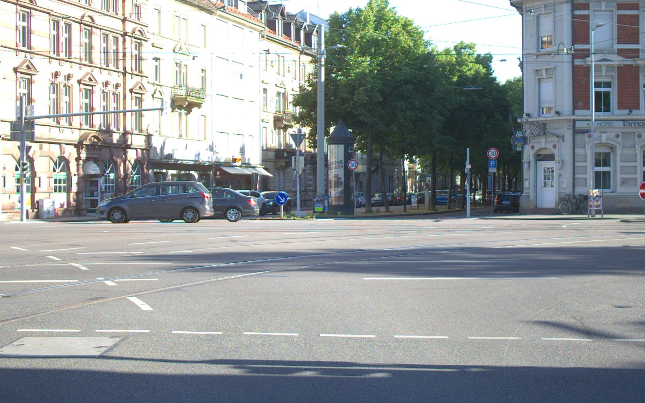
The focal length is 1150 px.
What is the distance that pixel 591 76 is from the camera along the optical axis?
57516mm

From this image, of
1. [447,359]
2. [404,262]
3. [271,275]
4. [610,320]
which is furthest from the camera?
[404,262]

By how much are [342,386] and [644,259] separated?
557 inches

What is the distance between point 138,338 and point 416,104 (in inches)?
2319

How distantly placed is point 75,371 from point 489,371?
10.5 ft

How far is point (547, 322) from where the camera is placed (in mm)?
12174

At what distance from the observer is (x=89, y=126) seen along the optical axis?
67644 mm

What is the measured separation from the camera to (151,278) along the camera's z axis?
16714mm

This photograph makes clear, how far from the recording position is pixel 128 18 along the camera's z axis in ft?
239

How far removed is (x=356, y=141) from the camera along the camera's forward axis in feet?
213

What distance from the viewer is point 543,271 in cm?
1849

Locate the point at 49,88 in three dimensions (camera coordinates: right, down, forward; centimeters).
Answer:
(-1482, -591, 6308)

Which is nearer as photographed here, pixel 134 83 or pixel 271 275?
pixel 271 275

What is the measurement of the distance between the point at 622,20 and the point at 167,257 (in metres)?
41.8

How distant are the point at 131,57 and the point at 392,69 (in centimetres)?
1702

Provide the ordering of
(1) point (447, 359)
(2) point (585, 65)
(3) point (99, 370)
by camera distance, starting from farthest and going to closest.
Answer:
1. (2) point (585, 65)
2. (1) point (447, 359)
3. (3) point (99, 370)

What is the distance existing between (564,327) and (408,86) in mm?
58354

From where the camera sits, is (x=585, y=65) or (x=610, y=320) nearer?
(x=610, y=320)

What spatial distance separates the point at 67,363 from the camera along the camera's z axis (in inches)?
351

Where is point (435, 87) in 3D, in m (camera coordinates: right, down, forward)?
(6.97, -6.61, 69.59)

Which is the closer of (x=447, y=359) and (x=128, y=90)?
(x=447, y=359)

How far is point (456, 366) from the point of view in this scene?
30.4 feet

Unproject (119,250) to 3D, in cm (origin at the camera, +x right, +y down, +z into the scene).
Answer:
(-411, 108, 2348)
